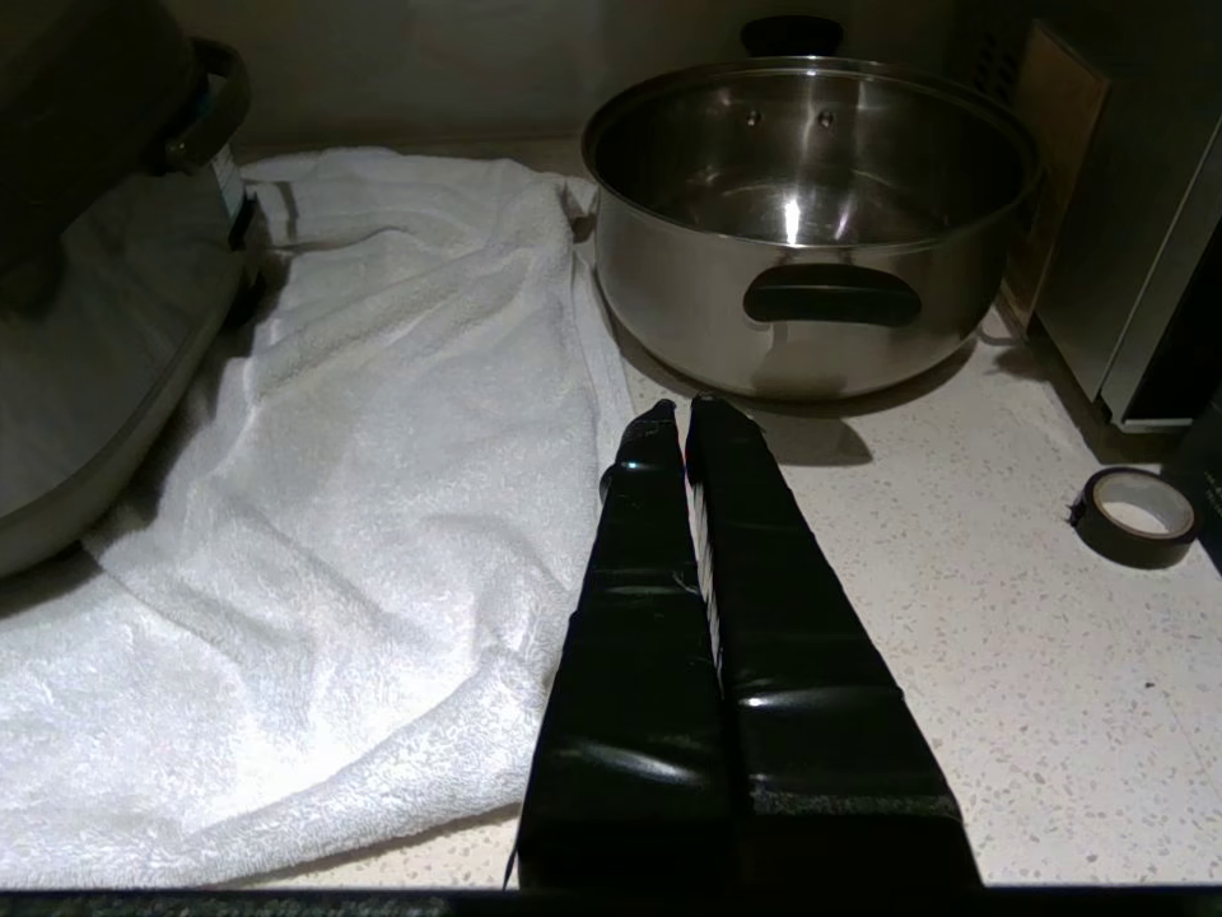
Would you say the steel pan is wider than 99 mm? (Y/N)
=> Y.
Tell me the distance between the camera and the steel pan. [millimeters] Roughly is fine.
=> Approx. 559 mm.
